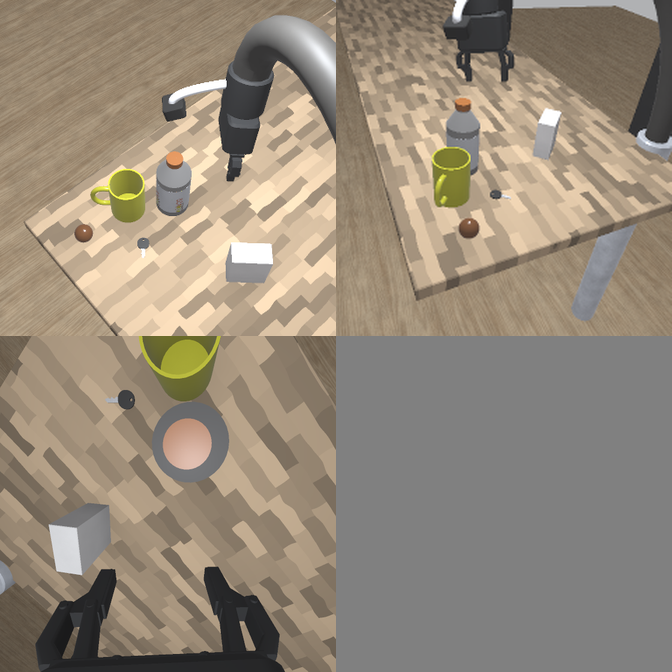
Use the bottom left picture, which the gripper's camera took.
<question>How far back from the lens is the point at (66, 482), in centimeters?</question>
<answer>It's roughly 30.6 cm from the lens.</answer>
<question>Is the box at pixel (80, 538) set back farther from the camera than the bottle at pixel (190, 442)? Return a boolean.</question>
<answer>true</answer>
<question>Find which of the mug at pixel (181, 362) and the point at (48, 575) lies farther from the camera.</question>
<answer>The point at (48, 575), by depth.</answer>
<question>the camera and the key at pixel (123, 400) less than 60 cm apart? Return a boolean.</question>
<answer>true</answer>
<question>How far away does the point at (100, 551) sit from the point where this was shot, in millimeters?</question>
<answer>Estimated at 292 mm.</answer>
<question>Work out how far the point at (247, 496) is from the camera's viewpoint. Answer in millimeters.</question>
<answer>The camera is 270 mm from the point at (247, 496).</answer>
